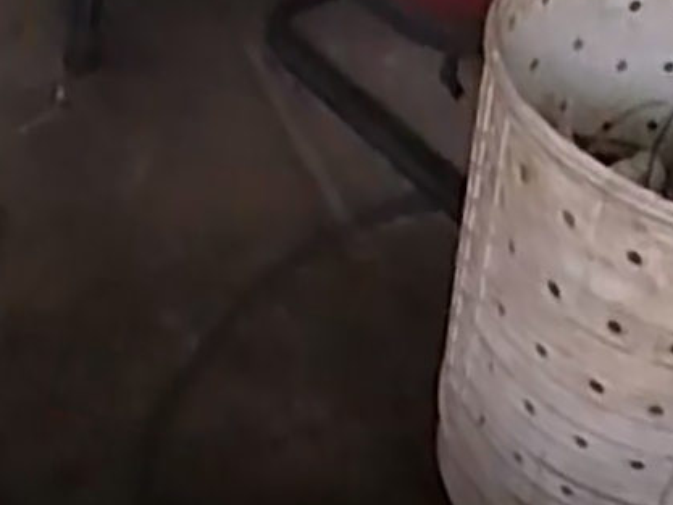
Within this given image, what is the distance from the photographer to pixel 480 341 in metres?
0.720

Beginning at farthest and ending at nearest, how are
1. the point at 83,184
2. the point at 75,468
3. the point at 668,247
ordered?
the point at 83,184
the point at 75,468
the point at 668,247

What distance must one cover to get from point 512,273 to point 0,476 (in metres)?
0.389

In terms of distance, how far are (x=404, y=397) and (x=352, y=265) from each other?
0.454 feet

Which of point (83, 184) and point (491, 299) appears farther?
point (83, 184)

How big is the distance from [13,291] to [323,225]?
0.847ft

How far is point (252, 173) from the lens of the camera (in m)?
1.119

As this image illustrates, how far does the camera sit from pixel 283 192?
1.105 meters

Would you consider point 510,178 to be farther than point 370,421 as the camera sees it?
No

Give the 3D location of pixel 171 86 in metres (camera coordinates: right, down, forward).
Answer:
(-0.150, -0.152, 1.158)

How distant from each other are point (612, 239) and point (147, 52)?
2.187 feet

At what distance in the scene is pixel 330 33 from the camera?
45.14 inches

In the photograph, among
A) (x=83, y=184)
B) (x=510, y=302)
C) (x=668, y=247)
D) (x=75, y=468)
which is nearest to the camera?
(x=668, y=247)

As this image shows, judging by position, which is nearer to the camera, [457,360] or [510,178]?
[510,178]

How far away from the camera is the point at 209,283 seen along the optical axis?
3.354 ft

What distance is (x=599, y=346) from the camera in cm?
63.4

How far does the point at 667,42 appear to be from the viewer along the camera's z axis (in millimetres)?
772

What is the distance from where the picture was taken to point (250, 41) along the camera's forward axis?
119.6cm

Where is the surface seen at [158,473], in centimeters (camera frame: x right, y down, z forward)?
(-12.3, 15.3, 88.9)

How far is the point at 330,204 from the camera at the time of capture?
1.093 m

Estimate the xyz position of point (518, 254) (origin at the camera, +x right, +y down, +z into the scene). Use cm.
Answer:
(9.2, 0.1, 64.5)

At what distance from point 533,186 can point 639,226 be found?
0.058 meters

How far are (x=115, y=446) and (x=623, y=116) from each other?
1.373ft
